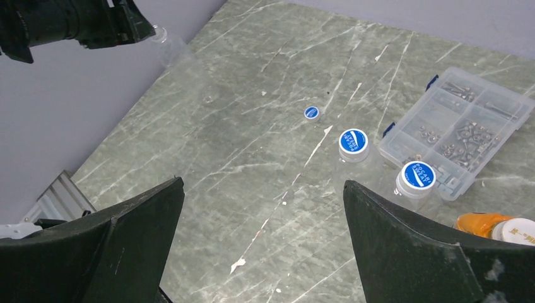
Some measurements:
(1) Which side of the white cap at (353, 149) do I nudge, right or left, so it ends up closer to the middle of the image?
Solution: Right
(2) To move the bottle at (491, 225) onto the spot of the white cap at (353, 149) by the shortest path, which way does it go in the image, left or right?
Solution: Left
